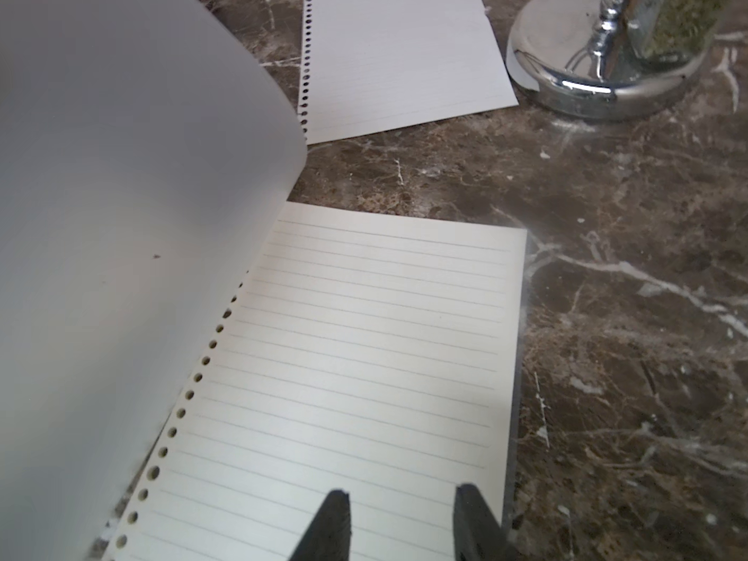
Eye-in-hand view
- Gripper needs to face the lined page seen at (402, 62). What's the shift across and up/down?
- 0.2 cm left, 12.5 cm up
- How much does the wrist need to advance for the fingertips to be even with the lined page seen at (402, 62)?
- Approximately 30.7 cm
